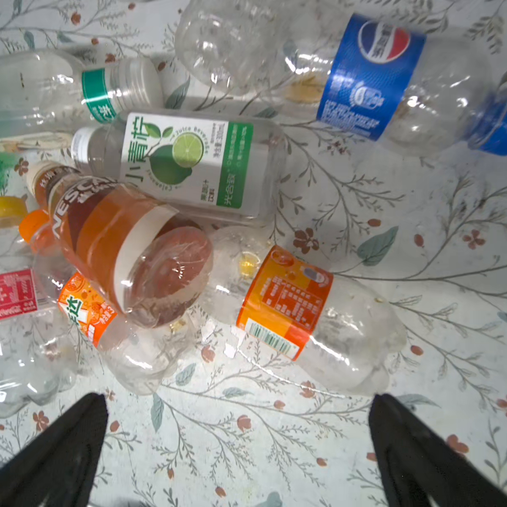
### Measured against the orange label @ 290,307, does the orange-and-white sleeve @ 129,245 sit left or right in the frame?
Left

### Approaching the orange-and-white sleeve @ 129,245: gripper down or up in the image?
Up

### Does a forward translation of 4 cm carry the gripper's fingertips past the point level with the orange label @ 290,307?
No

